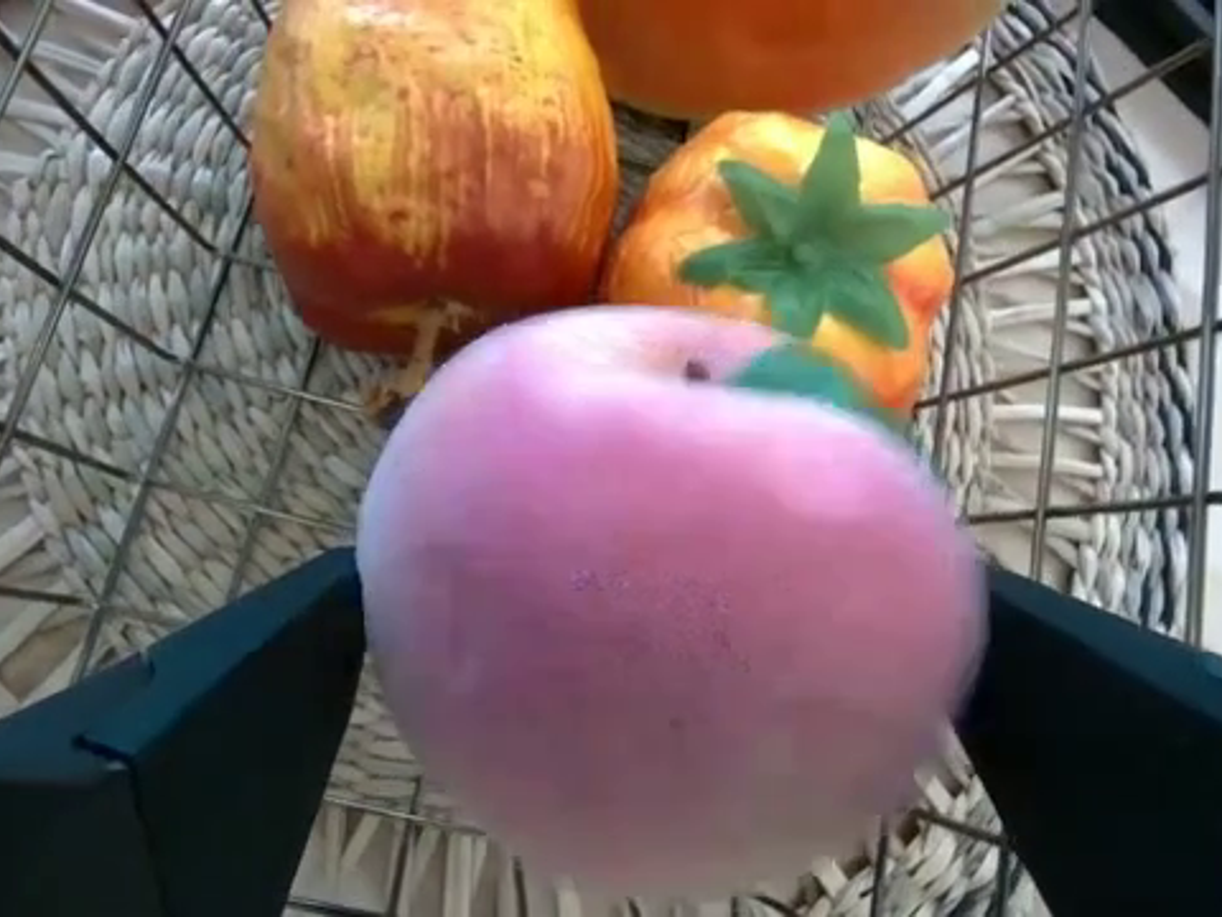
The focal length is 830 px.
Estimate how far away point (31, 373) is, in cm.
18.6
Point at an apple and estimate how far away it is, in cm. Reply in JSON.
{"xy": [670, 559], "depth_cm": 7.6}
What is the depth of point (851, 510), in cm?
7.7
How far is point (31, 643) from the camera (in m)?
0.176
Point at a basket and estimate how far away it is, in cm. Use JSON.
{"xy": [105, 352], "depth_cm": 19.0}
